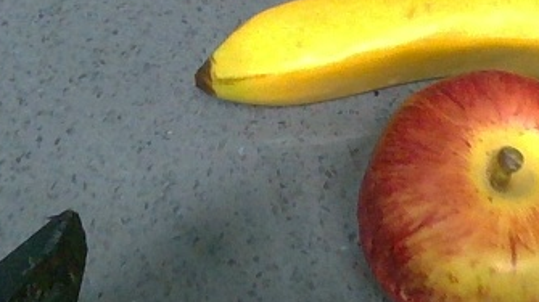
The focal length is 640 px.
<question>Assuming the camera doesn't move, which way should the loose red apple be pushed sideways so it sits in the horizontal centre of the image?
a) right b) left</question>
<answer>b</answer>
<question>gripper left or right of the curved banana?
a) right b) left</question>
<answer>b</answer>
<question>Moving the loose red apple toward the curved banana: up or down, as seen in the picture?
a) down b) up</question>
<answer>b</answer>
